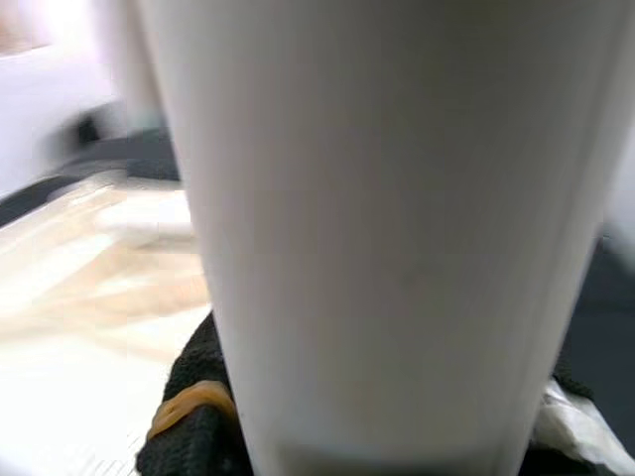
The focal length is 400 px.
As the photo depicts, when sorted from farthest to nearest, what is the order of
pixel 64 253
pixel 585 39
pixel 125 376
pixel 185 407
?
pixel 64 253 → pixel 125 376 → pixel 185 407 → pixel 585 39

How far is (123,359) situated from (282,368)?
0.213m

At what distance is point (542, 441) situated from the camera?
2.50 inches

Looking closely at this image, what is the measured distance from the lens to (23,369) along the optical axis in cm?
22.7

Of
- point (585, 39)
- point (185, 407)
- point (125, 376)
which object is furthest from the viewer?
point (125, 376)

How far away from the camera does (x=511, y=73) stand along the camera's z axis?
0.041 metres

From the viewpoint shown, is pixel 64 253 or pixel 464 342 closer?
pixel 464 342

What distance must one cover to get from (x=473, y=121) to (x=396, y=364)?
0.112 ft

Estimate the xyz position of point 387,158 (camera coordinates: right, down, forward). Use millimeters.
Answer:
(8, -8, 44)

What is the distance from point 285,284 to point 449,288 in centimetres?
2.2

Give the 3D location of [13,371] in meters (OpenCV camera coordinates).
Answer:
(-0.178, 0.083, 0.226)

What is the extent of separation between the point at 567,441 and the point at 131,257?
0.339m

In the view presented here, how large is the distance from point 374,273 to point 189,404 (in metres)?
0.039

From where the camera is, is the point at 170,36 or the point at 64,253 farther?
the point at 64,253

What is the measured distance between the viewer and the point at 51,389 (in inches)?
8.57

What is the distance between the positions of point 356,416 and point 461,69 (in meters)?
0.051

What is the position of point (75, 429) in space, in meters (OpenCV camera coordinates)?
(-0.125, 0.103, 0.200)

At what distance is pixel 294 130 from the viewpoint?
0.149ft

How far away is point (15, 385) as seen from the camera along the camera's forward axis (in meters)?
0.221

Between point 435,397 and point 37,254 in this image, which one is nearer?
point 435,397

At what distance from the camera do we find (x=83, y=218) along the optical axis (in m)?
0.397

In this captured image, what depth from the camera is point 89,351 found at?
240 mm

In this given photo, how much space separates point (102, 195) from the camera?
0.424 meters
